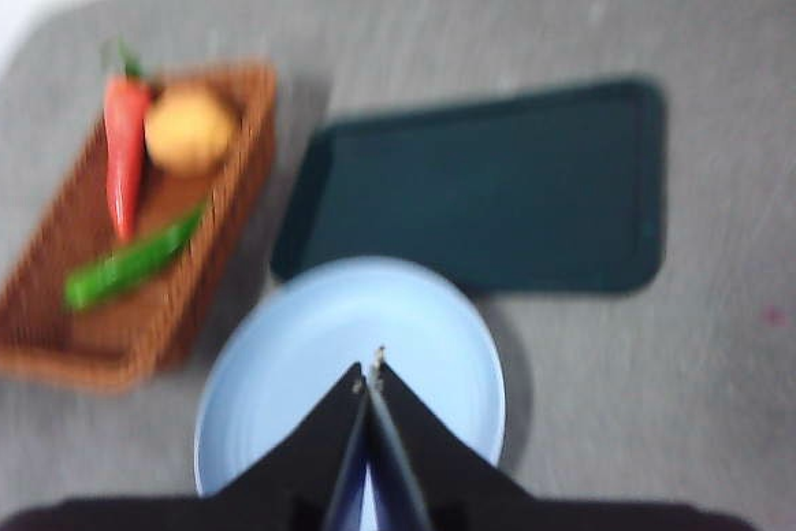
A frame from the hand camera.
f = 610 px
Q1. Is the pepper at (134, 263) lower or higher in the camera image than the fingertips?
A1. higher

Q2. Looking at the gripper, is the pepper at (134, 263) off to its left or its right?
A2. left

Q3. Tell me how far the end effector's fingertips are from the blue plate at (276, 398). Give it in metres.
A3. approximately 0.300 metres

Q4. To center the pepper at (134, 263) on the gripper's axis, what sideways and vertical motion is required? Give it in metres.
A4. left: 0.186 metres / down: 0.109 metres

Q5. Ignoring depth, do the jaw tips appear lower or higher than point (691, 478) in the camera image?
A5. higher

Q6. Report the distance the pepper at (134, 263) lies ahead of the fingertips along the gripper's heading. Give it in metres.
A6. approximately 0.344 metres

